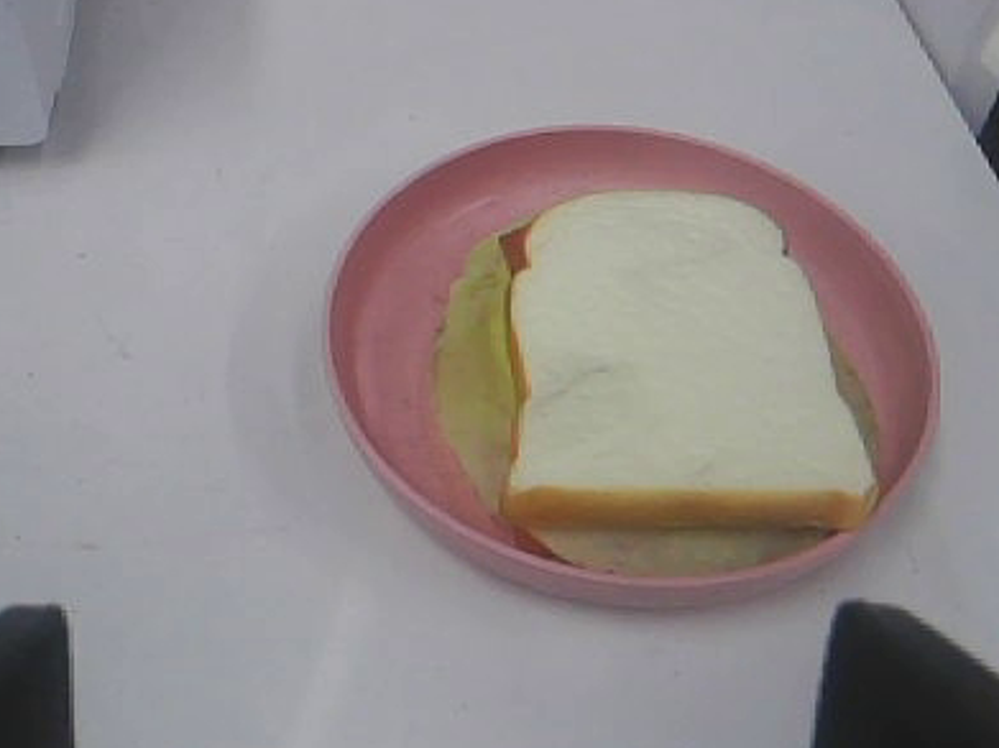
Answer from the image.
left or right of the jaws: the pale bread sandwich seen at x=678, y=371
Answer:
right
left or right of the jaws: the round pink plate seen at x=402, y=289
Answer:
left
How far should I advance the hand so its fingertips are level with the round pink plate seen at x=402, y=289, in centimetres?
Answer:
34.2
